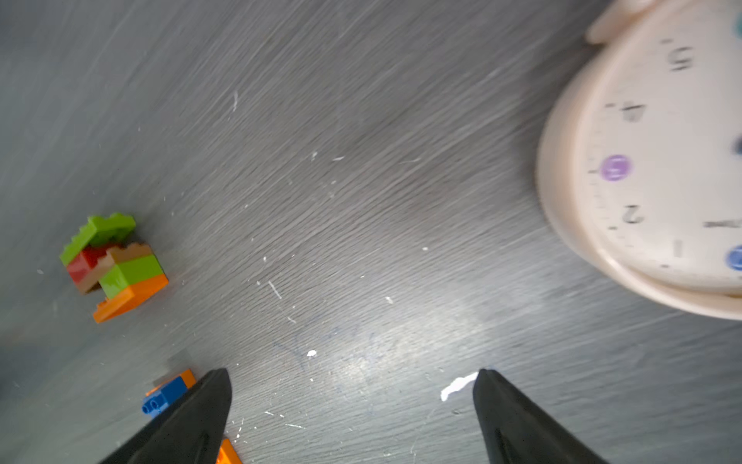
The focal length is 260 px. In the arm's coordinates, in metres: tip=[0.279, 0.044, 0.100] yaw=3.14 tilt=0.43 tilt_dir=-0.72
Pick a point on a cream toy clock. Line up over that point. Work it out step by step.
Cream toy clock: at (650, 161)
Going straight down, the gripper lands at: (404, 288)
Offset right in the image ~ 0.101 m
Offset up in the image ~ 0.075 m
Image right, in the arm's axes = (cos(yaw), sin(yaw)) = (cos(3.14), sin(3.14)) = (-1.000, 0.002)
Image up, in the arm's axes = (-sin(yaw), cos(yaw)) = (-0.002, -1.000)
Move = offset right * image right + offset up * image up = 0.101 * (-1.000, 0.002) + 0.075 * (-0.002, -1.000) = (-0.101, -0.075) m
Goal = tip + move = (0.279, 0.044) + (-0.101, -0.075) = (0.178, -0.031) m
Distance to move = sqrt((-0.101)**2 + (-0.075)**2) = 0.126 m
Already lined up (within 0.02 m)? 0.126 >= 0.02, so no
